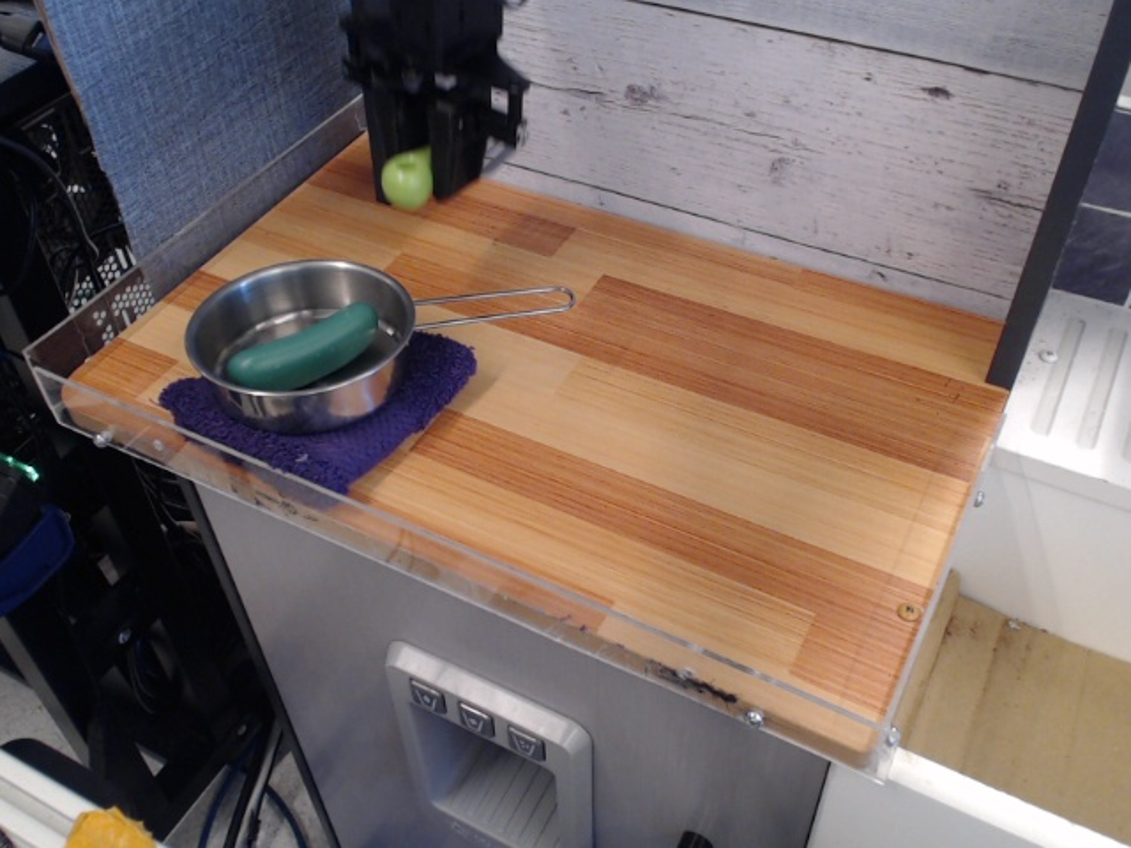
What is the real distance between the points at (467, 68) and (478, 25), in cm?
2.5
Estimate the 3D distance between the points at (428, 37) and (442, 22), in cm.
0.9
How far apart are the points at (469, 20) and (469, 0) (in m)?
0.008
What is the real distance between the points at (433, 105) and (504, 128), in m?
0.040
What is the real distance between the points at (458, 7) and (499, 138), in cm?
5.6
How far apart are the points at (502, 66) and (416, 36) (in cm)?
3.9
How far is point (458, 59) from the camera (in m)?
0.470
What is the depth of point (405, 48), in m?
0.468
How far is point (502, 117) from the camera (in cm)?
47.1
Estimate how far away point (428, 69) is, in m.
0.467
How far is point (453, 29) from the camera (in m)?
0.462
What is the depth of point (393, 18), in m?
0.463
